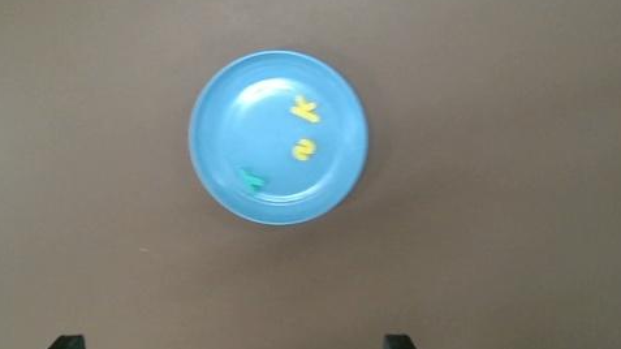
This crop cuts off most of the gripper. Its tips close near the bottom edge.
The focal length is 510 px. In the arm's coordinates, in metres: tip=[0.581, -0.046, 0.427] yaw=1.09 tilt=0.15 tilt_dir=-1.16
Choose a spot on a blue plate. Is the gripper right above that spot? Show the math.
Blue plate: pixel (238, 116)
Spot straight below the gripper: (293, 134)
Offset right in the image: about -0.064 m
Offset up in the image: about 0.021 m
Image right, in the arm's axes = (cos(yaw), sin(yaw)) = (cos(1.09), sin(1.09)) = (0.462, 0.887)
Image up, in the arm's axes = (-sin(yaw), cos(yaw)) = (-0.887, 0.462)
Move = offset right * image right + offset up * image up = -0.064 * (0.462, 0.887) + 0.021 * (-0.887, 0.462) = (-0.048, -0.047) m
Target = tip + move = (0.581, -0.046) + (-0.048, -0.047) = (0.533, -0.093) m
Length of the move = sqrt((-0.048)^2 + (-0.047)^2) = 0.067 m
Lined up (within 0.02 m)? 0.067 >= 0.02, so no
